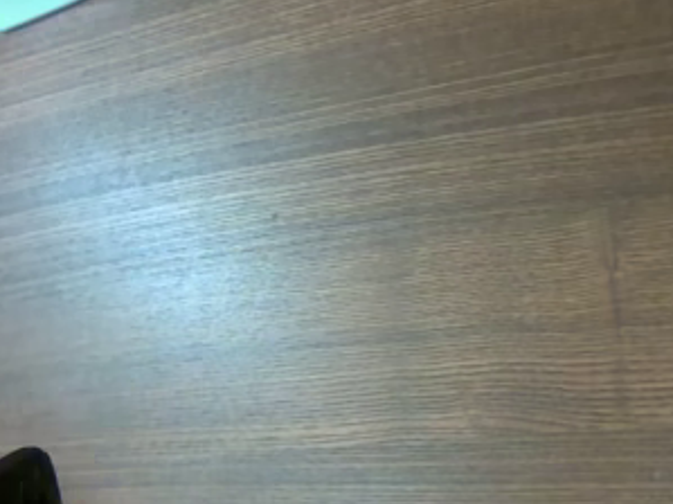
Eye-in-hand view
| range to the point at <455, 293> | 36 cm |
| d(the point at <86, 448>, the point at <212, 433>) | 9 cm |
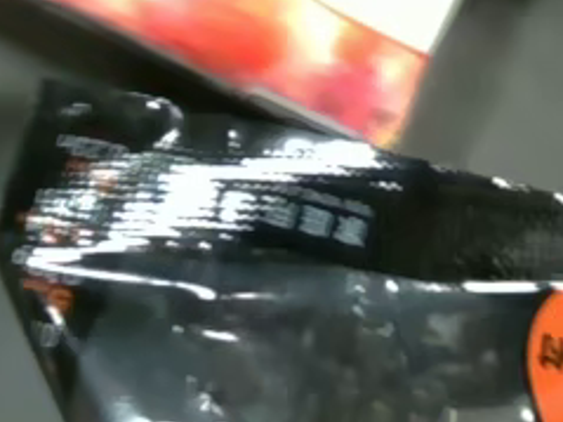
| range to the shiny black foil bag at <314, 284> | 8 cm |
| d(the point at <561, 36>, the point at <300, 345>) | 6 cm |
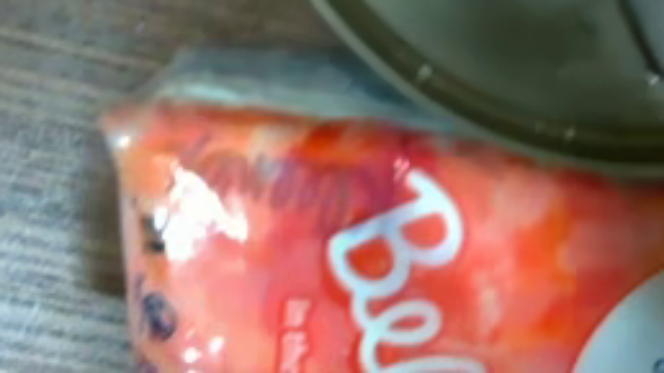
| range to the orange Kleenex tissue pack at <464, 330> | 8 cm |
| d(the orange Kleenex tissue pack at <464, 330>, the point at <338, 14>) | 3 cm |
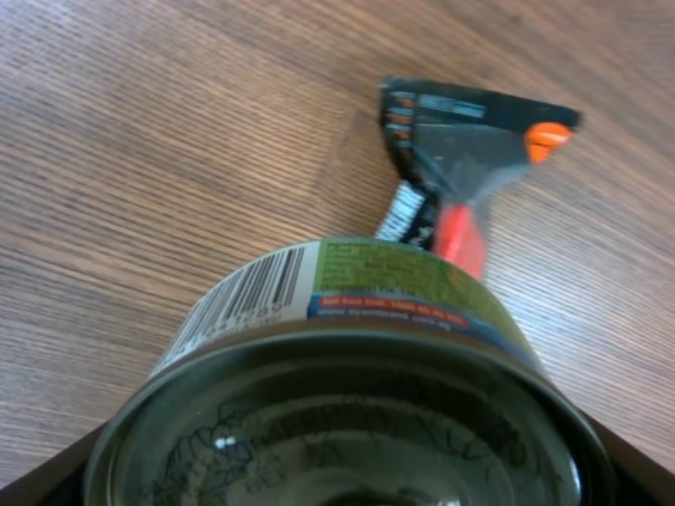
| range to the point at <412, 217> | 18 cm |
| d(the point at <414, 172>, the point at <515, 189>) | 6 cm |
